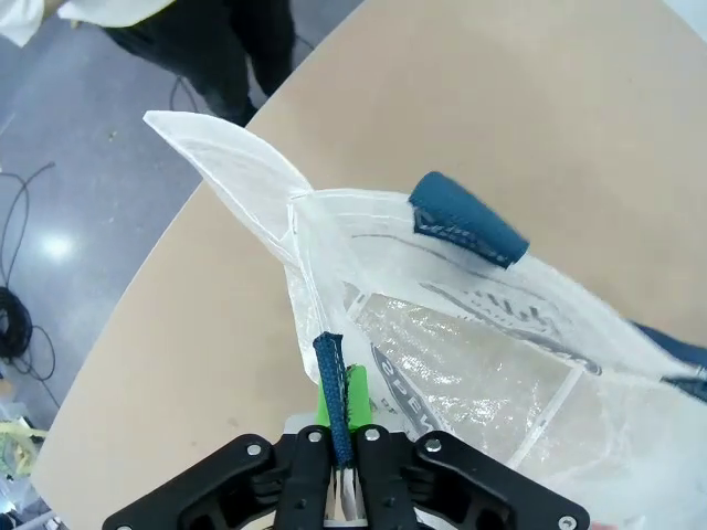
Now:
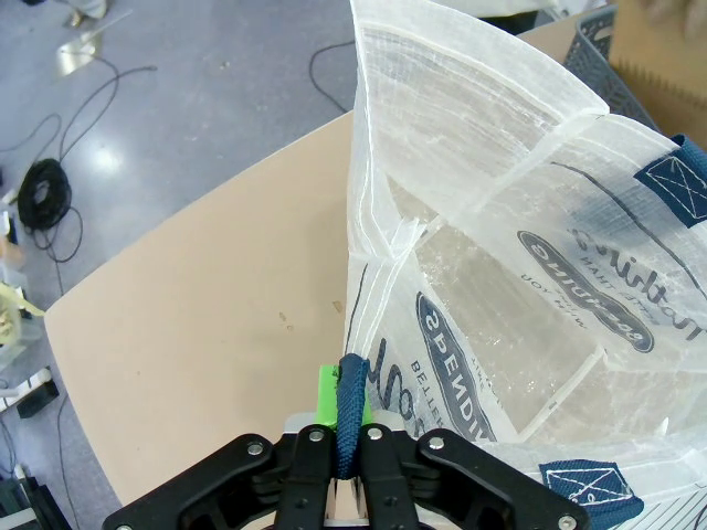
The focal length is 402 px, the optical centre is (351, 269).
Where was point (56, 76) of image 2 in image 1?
out of view
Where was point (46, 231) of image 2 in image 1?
[22, 355]
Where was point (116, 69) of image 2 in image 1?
[20, 178]
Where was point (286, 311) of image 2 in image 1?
[192, 441]
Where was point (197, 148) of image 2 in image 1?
[117, 227]
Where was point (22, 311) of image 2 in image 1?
[33, 438]
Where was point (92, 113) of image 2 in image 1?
[16, 229]
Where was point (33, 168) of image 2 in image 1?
out of view
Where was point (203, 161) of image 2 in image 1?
[128, 238]
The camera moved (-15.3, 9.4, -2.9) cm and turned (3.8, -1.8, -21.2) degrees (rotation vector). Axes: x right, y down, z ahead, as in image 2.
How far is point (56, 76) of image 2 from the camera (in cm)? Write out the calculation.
Match in image 1: out of view, so can't triangulate
Depth ≈ 162.2 cm
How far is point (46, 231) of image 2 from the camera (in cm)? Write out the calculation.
Match in image 1: (22, 355)
Lens distortion: too large to triangulate
Depth ≈ 144.9 cm
